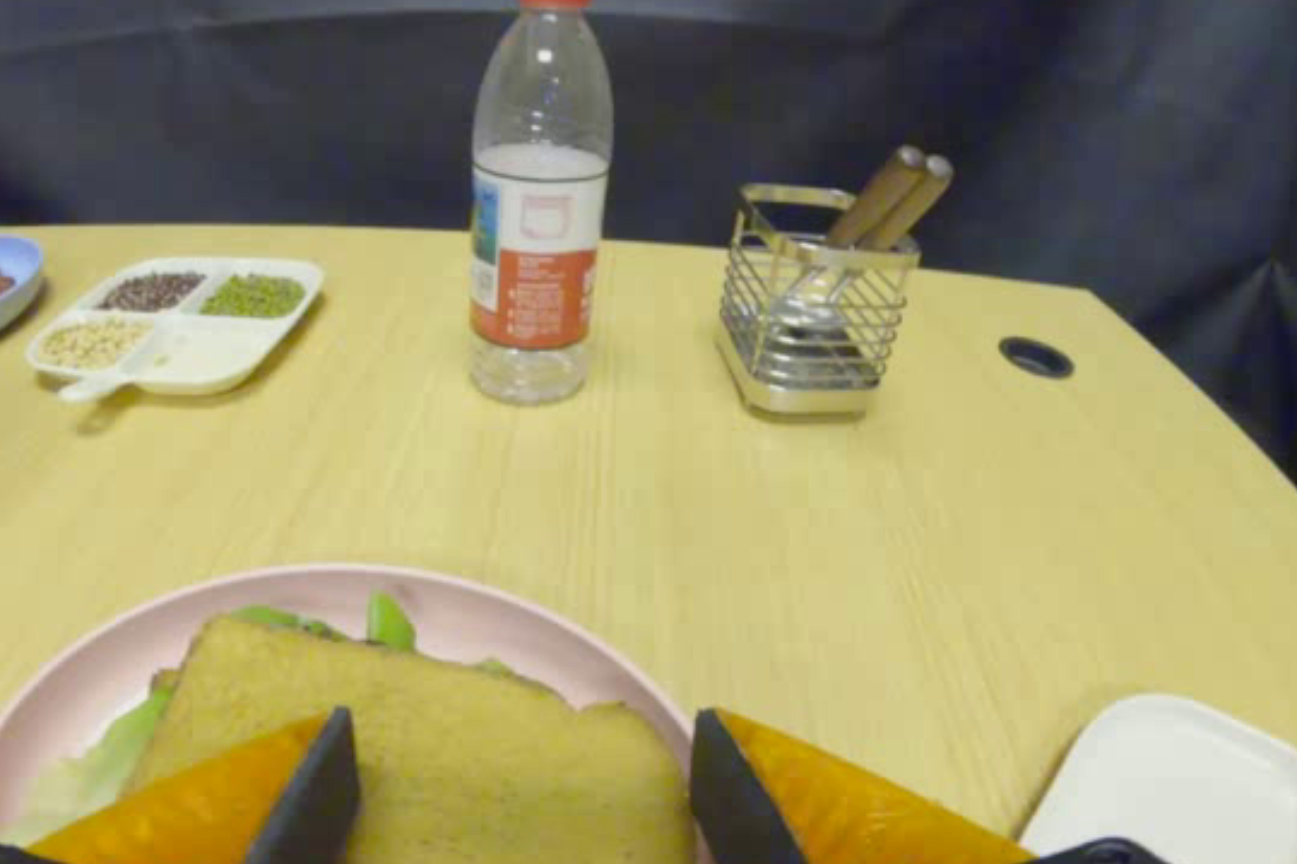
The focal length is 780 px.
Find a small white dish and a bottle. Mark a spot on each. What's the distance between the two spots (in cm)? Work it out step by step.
Small white dish: at (1122, 790), depth ~ 16.9 cm
Bottle: at (545, 104), depth ~ 30.7 cm
Gap across the image ~ 34.9 cm
Depth gap = 30.7 - 16.9 = 13.8 cm
Straight-line distance = sqrt(gap across the image**2 + depth gap**2) = sqrt(34.9**2 + 13.8**2) = 37.5 cm
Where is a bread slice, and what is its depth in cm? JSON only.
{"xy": [523, 845], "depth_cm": 12.7}
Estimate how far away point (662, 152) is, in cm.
68.9
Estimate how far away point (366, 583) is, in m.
0.236
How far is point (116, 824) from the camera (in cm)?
8.4
